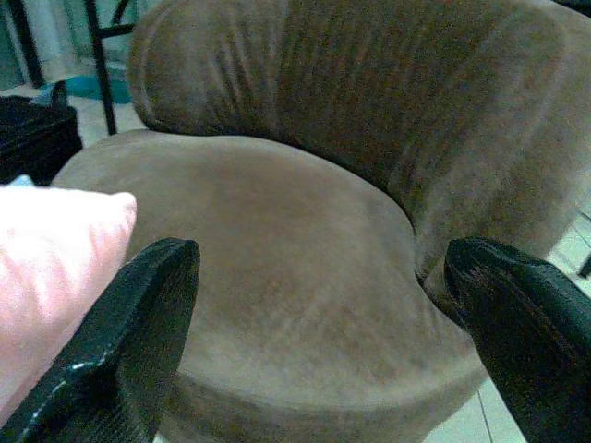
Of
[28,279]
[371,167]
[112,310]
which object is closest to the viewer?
[112,310]

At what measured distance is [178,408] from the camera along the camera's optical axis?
449mm

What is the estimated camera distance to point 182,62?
75.7 cm

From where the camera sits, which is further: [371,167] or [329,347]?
[371,167]

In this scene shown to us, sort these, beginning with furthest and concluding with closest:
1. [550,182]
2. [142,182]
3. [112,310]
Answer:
[142,182], [550,182], [112,310]

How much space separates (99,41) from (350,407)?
1.213 metres

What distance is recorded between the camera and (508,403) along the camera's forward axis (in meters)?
0.080

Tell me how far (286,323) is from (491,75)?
433mm

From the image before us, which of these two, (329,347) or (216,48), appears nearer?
(329,347)

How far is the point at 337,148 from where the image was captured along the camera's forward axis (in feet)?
2.478

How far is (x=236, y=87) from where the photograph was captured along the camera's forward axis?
80.0cm

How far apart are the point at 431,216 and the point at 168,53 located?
23.48 inches

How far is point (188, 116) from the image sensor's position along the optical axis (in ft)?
2.628

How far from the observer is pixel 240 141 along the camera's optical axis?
0.784 meters

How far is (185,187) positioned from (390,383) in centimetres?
38.8

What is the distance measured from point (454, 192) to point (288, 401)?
303 mm

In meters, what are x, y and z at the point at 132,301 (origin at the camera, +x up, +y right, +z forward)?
(-0.015, -0.029, 0.067)

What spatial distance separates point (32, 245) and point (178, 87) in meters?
0.574

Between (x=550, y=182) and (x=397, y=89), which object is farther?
(x=397, y=89)

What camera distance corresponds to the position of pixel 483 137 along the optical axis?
45.2 centimetres

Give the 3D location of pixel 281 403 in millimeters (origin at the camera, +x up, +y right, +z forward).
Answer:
(-187, -13, 379)

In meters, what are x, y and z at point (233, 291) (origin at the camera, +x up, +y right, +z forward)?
(-0.083, -0.070, 0.429)

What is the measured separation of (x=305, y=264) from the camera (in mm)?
473
